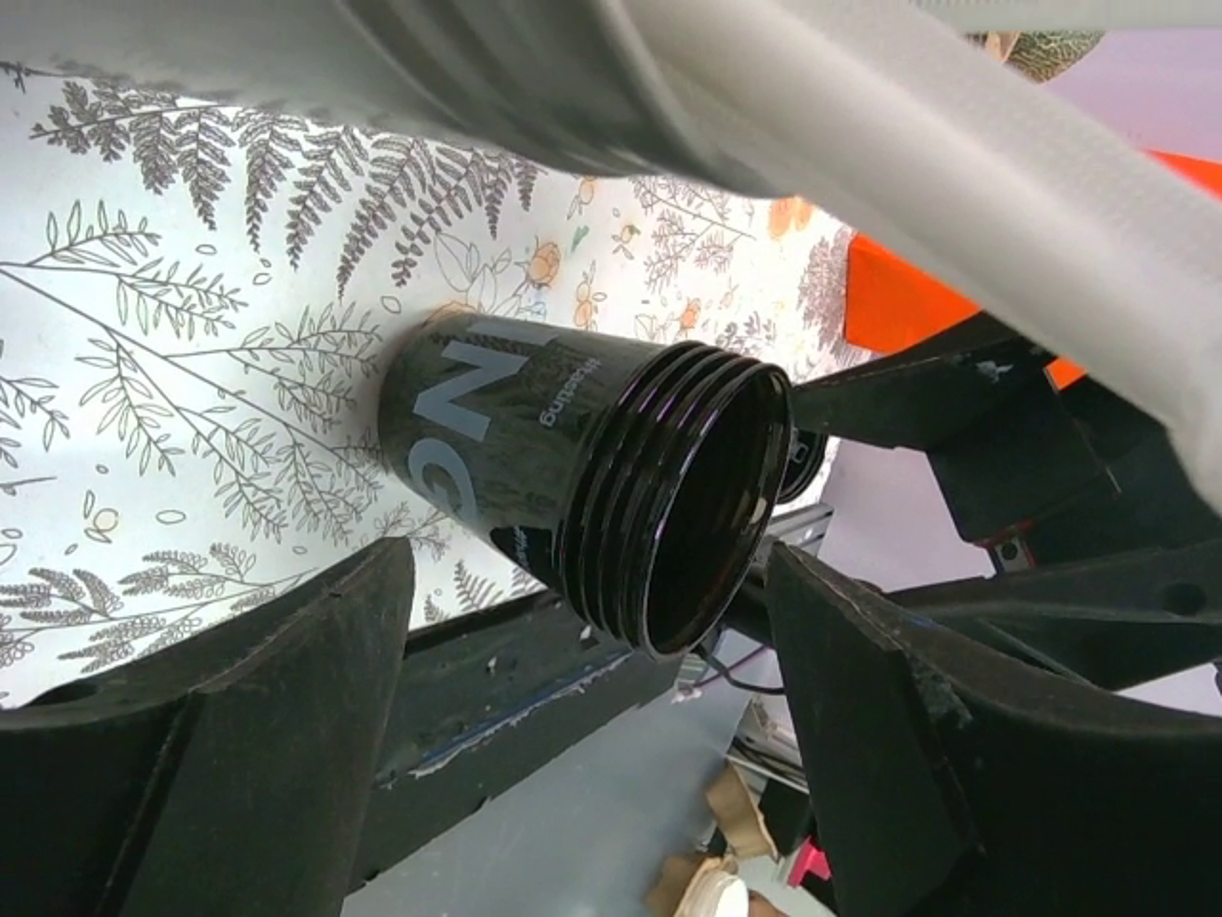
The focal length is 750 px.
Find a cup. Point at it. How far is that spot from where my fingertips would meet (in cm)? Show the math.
Where the fingertips would meet: at (589, 556), depth ≈ 14.9 cm
Cup: at (617, 463), depth ≈ 18.0 cm
Ahead = object depth - fingertip depth = 18.0 - 14.9 = 3.1 cm
Right of the fingertips ≈ 0.7 cm
Down from the fingertips ≈ -1.9 cm
Total distance = √(ahead² + right² + down²) = √(3.1² + 0.7² + (-1.9)²) = 3.7 cm
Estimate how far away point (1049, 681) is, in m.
0.080
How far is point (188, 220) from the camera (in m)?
0.177
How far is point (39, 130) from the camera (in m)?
0.148
